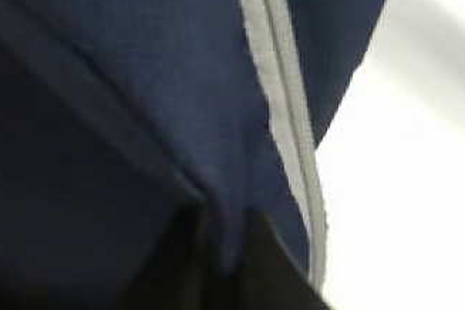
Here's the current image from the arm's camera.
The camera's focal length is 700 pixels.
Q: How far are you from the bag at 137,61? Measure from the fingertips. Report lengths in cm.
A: 4.2
